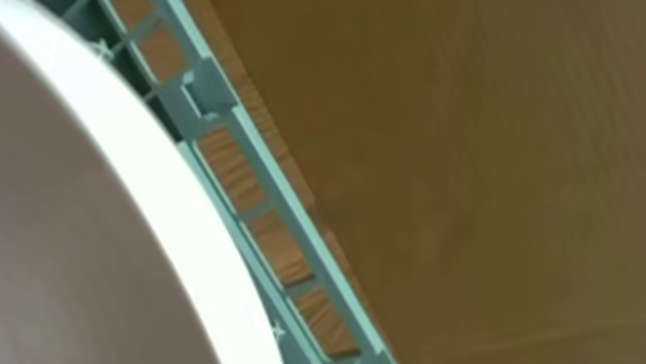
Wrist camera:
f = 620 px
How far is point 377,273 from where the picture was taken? 20.5 in
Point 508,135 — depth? 17.2 in
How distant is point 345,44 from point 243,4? 3.7 in
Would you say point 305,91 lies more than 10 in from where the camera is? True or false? true
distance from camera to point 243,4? 19.8 in
